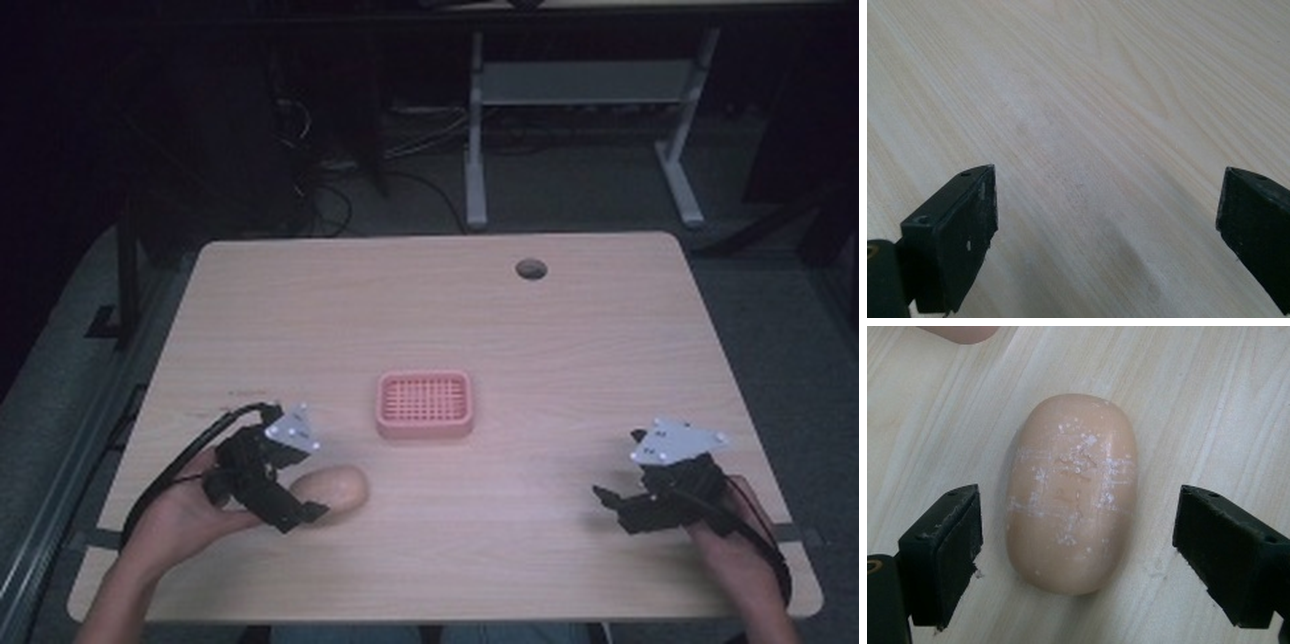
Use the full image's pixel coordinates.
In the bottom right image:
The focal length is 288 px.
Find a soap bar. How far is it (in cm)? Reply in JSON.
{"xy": [1072, 491], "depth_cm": 12.1}
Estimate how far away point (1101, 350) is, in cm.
15.9
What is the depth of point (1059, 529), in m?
0.118
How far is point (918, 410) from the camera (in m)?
0.156
